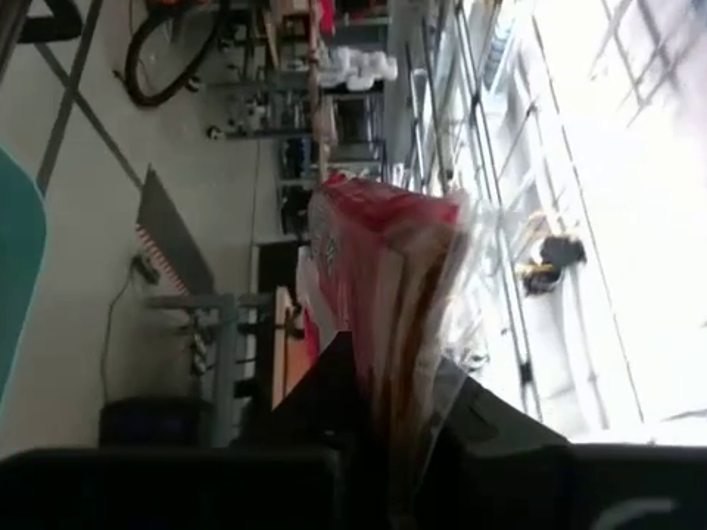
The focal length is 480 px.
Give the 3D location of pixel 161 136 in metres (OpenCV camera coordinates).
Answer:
(-1.228, -0.822, 2.952)

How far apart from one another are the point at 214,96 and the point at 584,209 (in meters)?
3.252

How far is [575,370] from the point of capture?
4.167m

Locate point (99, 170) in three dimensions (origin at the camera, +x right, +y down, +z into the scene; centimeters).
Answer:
(-122.8, -45.9, 220.9)

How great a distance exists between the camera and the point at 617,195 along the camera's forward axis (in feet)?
12.067

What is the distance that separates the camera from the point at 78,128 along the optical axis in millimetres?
2041

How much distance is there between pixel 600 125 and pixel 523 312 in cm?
173.3

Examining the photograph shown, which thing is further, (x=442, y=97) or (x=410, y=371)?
(x=442, y=97)

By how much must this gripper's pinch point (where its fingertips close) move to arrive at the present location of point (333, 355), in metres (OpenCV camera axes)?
(-0.006, -0.002, -0.021)

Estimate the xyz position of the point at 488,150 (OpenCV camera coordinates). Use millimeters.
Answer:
(1416, -1209, 5164)

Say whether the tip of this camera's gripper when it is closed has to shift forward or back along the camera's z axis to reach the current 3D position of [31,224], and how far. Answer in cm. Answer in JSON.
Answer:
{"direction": "forward", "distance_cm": 25.9}

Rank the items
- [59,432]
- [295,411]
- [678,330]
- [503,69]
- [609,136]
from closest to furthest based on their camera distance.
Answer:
[295,411] < [59,432] < [678,330] < [609,136] < [503,69]

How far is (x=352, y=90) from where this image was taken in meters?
3.571

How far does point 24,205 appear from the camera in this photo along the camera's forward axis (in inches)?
14.33

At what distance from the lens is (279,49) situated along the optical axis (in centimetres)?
351.7

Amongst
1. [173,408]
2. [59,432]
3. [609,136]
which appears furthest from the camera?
[609,136]

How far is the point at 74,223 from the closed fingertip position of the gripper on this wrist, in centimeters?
225.5

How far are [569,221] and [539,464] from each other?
4.593 meters

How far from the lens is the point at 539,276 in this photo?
437.8cm

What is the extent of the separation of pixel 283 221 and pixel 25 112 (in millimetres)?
4910

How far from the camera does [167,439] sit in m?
2.165

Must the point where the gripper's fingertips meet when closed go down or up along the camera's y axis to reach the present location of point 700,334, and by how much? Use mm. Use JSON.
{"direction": "down", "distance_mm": 405}

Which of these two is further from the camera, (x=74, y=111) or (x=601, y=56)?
(x=601, y=56)

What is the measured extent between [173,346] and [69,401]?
45.27 inches

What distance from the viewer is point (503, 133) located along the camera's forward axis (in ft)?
16.762

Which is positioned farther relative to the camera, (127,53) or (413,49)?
(413,49)

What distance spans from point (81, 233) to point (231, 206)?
99.87 inches
